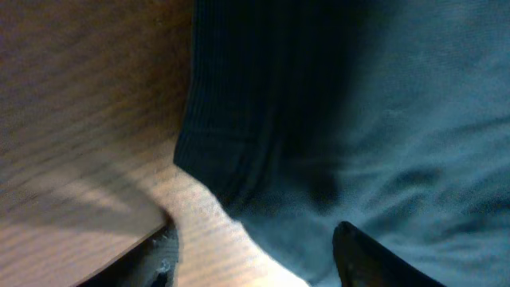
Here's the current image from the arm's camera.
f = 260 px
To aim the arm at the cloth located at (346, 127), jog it 0.03 metres to the right and 0.04 metres up.
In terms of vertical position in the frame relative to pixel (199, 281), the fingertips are further up.
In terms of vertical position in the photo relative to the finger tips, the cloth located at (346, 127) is further up.
